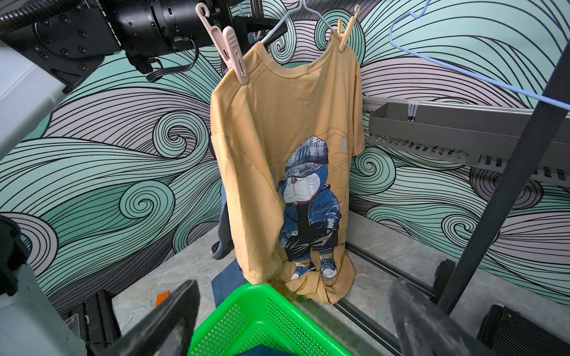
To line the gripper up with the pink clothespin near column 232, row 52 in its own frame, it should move 7 cm to the left and 10 cm up.
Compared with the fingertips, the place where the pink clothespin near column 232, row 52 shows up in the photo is higher.
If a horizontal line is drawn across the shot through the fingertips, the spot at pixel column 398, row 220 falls above it.
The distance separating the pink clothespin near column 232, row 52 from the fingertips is 25 cm.
